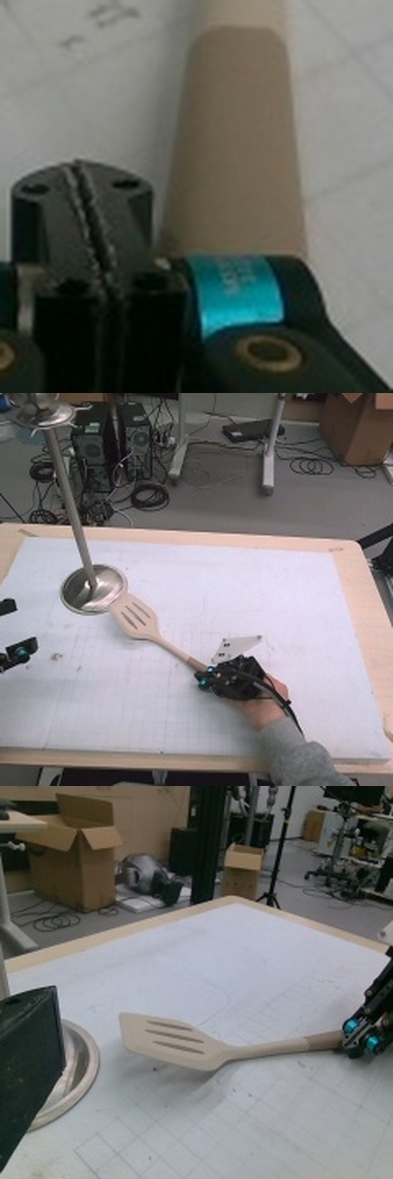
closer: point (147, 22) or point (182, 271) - point (182, 271)
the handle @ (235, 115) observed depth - 12.8 centimeters
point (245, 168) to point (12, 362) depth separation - 5.7 centimeters
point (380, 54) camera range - 14.0 centimeters
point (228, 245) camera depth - 10.3 centimeters
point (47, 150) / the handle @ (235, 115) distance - 3.0 centimeters
